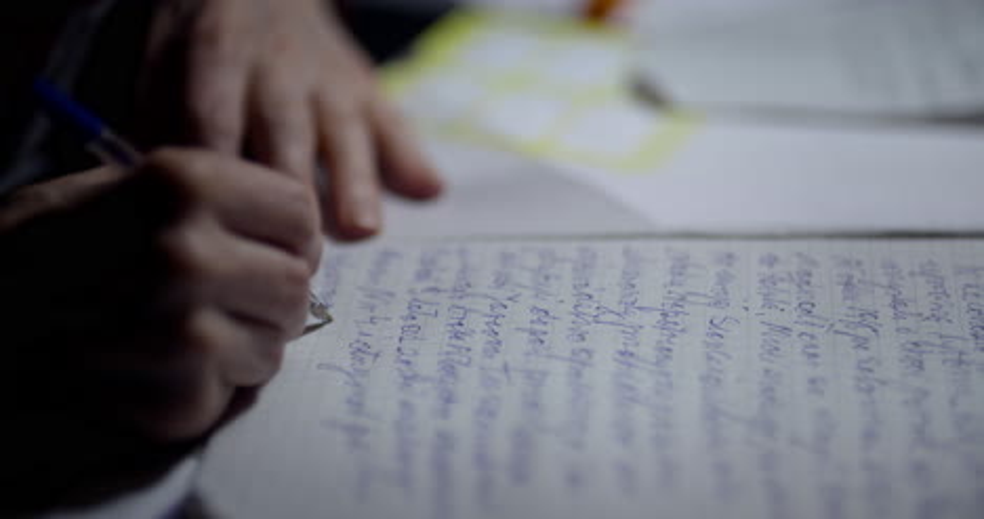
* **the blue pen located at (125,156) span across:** 0.008 metres
